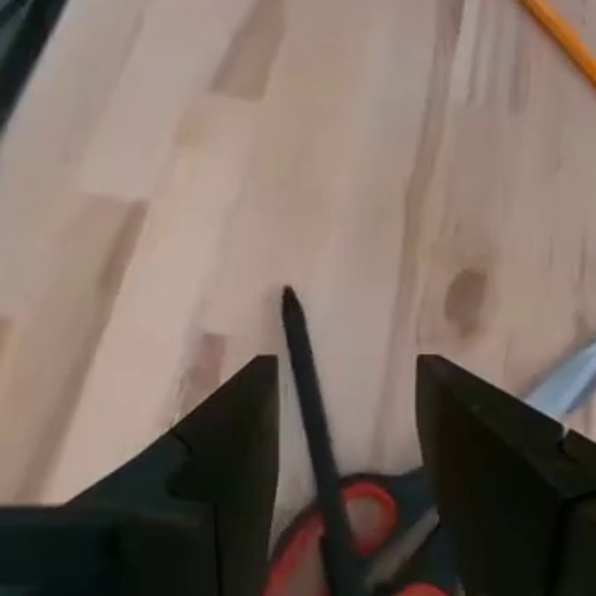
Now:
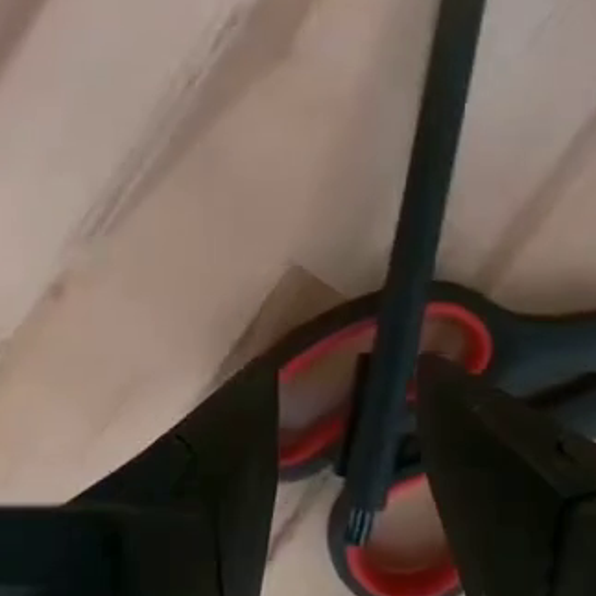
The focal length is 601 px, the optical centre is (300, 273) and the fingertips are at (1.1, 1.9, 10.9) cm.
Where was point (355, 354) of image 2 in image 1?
[316, 539]
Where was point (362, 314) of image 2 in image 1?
[312, 513]
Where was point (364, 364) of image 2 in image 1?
[321, 538]
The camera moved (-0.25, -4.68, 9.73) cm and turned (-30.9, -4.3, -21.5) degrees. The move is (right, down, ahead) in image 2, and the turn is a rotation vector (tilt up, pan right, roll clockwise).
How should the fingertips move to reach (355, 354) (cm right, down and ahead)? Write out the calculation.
Match in image 1: (316, 539)
Lens distortion: small
With the camera's turn undone = (316, 539) rotated by (30.9, 4.3, 21.5) degrees = (326, 203)
Disparity in y = 203 - 354 = -151 px
Pixels from centre = 203 - 273 = -70 px
Depth = (focal length × move down - pixels from centre × move ahead) / disparity = (601 × (-4.68) - (-70) × 9.73) / (-151) = (-2812.68 - (-681.1)) / (-151) = -2131.58 / (-151) = 14.1 cm
Right of the camera = (x - centre x) × depth / focal length = (355 - 300) × 14.1 / 601 = 1.3 cm
Down from the camera = (y - centre y) × depth / focal length = (354 - 273) × 14.1 / 601 = 1.9 cm
From the fingertips = (right, down, depth) - fingertips = (1.3, 1.9, 14.1) - (1.1, 1.9, 10.9) = (0.2, 0.0, 3.2) cm
Would the fingertips close on that exact spot? no
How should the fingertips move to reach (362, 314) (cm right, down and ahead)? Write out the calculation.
Match in image 1: (312, 513)
Lens distortion: small
With the camera's turn undone = (312, 513) rotated by (30.9, 4.3, 21.5) degrees = (331, 180)
Disparity in y = 180 - 314 = -134 px
Pixels from centre = 180 - 273 = -93 px
Depth = (focal length × move down - pixels from centre × move ahead) / disparity = (601 × (-4.68) - (-93) × 9.73) / (-134) = (-2812.68 - (-904.89)) / (-134) = -1907.79 / (-134) = 14.2 cm
Right of the camera = (x - centre x) × depth / focal length = (362 - 300) × 14.2 / 601 = 1.5 cm
Down from the camera = (y - centre y) × depth / focal length = (314 - 273) × 14.2 / 601 = 1.0 cm
From the fingertips = (right, down, depth) - fingertips = (1.5, 1.0, 14.2) - (1.1, 1.9, 10.9) = (0.4, -0.9, 3.3) cm
Would the fingertips close on that exact spot? no
